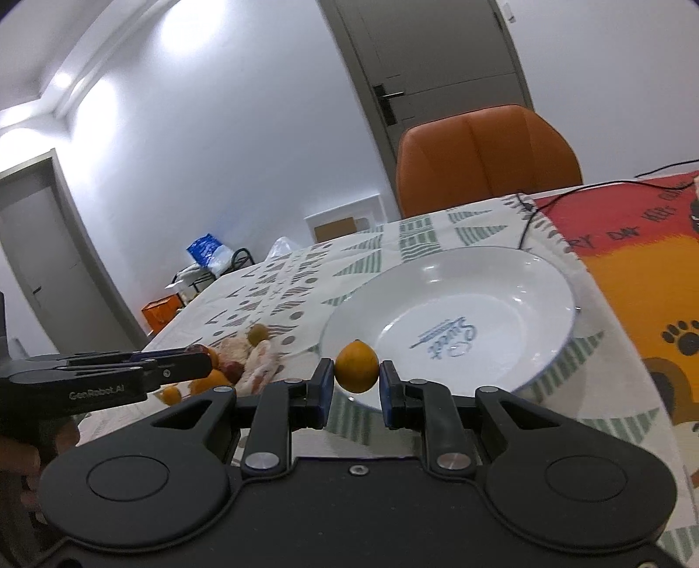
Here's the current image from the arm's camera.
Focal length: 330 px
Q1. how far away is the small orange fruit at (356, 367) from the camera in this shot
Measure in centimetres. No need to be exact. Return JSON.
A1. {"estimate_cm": 12}

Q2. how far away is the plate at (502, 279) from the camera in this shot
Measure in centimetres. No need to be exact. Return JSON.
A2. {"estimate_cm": 28}

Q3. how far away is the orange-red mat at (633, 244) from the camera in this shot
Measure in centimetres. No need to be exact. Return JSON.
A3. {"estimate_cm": 27}

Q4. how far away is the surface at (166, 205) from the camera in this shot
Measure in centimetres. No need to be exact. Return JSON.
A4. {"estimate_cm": 205}

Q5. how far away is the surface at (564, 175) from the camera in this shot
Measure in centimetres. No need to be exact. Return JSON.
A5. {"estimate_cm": 64}

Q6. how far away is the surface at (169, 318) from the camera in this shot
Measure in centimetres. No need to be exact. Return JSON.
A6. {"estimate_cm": 236}

